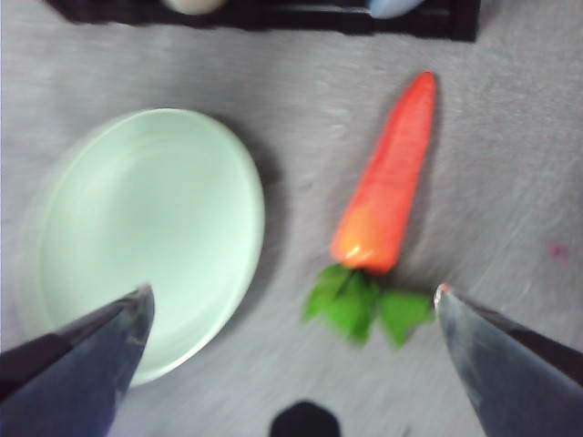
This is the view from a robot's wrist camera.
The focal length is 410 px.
1. find the forward offset of the carrot located at <369, 234> from the fingertips along the tool axis
Answer in m. Round it.
0.10 metres
2. find the forward offset of the green plate located at <157, 204> from the fingertips along the tool axis
Answer in m. Round it.
0.20 metres
3. Which way should the end effector shift to line up with the green plate located at <157, 204>, left or right?
left
4. Does the end effector need a leftward or rightward shift to align with the carrot located at <369, 234>?
right
